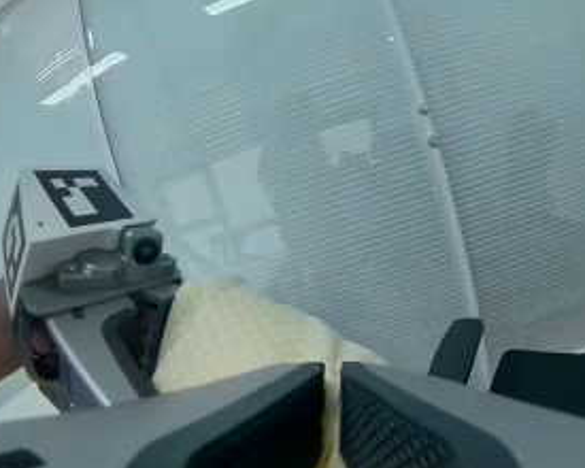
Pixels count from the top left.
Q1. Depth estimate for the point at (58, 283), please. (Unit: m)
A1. The camera is 0.169 meters from the point at (58, 283).

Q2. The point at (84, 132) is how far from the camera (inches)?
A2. Looks like 45.8 inches.

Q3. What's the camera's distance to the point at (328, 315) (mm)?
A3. Close to 1129 millimeters.

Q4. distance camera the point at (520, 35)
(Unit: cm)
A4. The point at (520, 35) sits about 78.5 centimeters away.

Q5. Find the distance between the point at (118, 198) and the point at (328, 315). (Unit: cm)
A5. My estimate is 99.4 centimeters.

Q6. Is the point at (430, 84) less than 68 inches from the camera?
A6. yes

